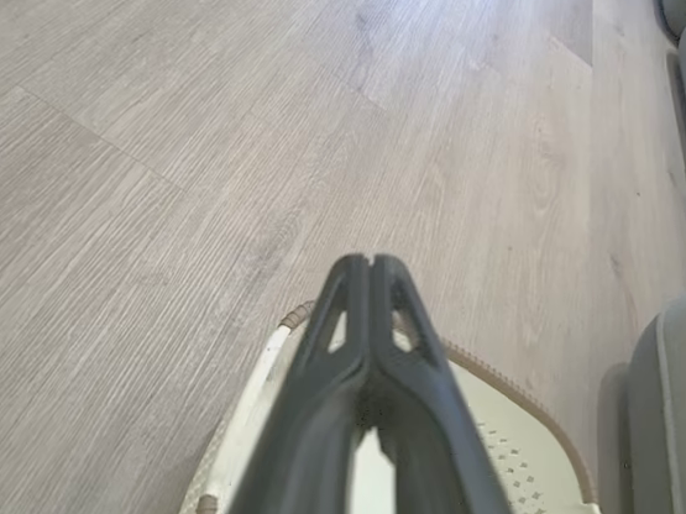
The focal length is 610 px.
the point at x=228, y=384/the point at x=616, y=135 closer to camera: The point at x=228, y=384.
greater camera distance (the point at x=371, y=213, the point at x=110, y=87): The point at x=371, y=213.
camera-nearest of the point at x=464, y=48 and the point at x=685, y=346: The point at x=685, y=346.
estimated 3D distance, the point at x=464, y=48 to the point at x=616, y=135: 15.7 inches.
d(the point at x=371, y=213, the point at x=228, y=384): 11.1 inches.
